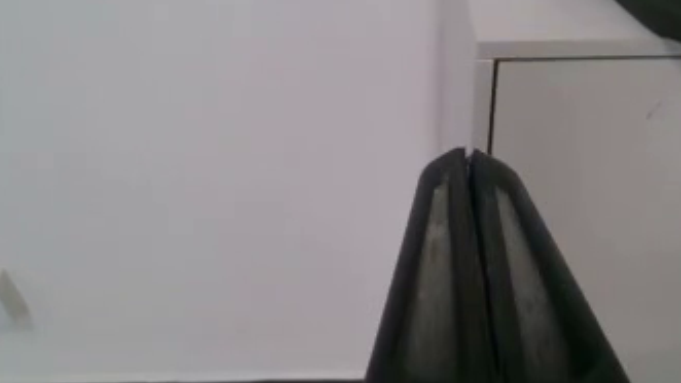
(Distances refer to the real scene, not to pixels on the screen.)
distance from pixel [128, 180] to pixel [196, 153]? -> 70 millimeters
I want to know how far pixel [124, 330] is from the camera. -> 745 millimeters
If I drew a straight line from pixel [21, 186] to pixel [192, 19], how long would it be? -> 237 millimeters
